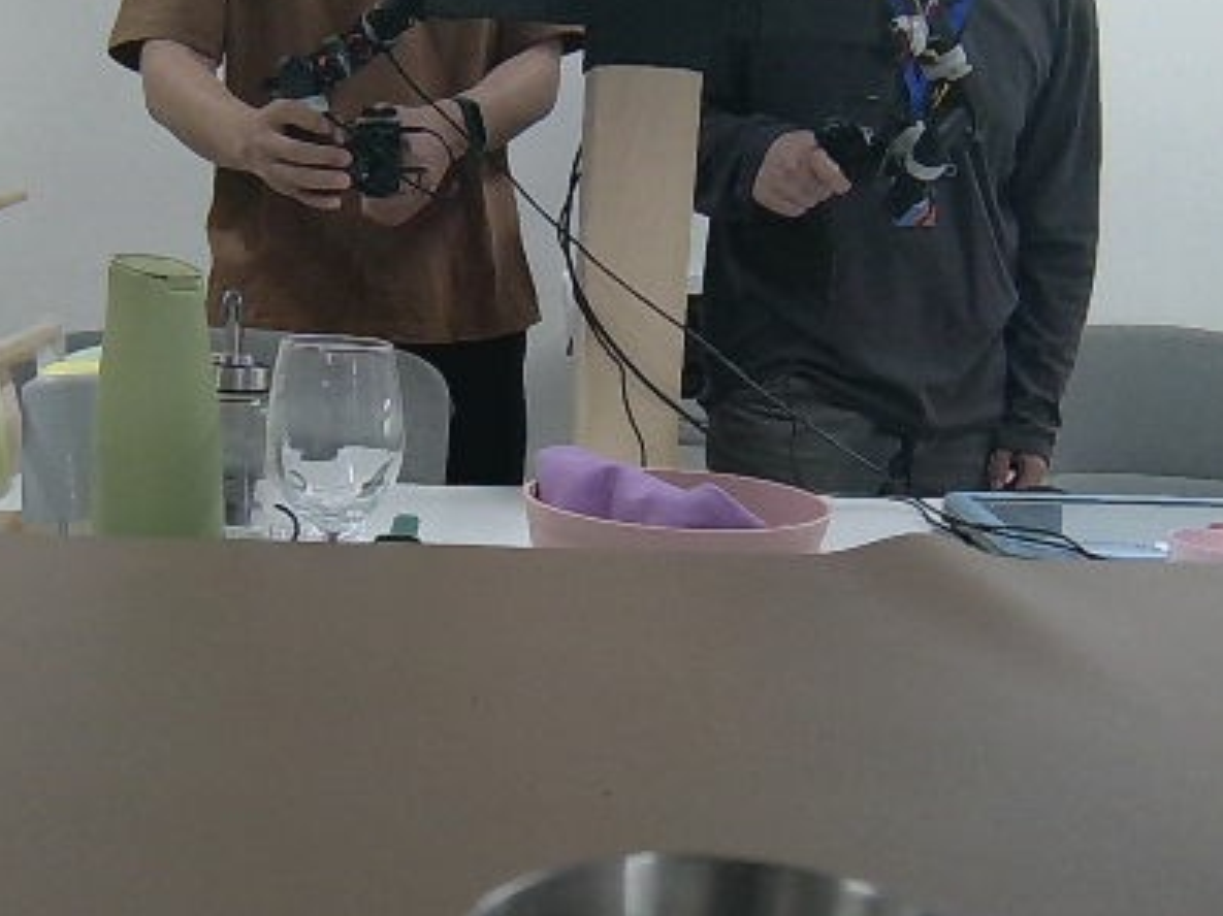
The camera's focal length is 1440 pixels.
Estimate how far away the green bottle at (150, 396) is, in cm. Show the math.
Physical size ≈ 5.6 cm
Edge pixels: (100, 396), (212, 396)
Apparent size = 212 - 100 = 112 px
Distance = focal length · physical size / apparent size = 1440 · 5.6 / 112 = 72.0 cm
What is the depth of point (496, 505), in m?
1.345
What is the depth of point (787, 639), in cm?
60.3
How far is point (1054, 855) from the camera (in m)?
0.410
